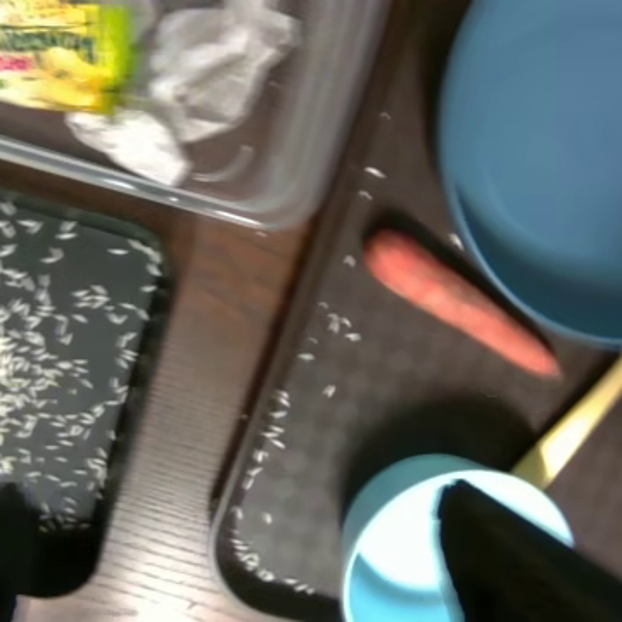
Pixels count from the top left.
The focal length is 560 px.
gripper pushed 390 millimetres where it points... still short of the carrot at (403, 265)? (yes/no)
no
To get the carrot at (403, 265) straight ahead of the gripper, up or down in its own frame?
In the gripper's frame, the vertical direction toward the carrot at (403, 265) is down.
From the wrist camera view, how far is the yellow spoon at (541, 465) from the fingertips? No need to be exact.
286 millimetres from the fingertips.
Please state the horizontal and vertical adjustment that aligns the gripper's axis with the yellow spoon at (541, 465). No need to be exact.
It's 176 millimetres to the right and 143 millimetres down in the gripper's frame.
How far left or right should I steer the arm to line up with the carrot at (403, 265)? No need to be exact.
From here, 85 millimetres to the right.
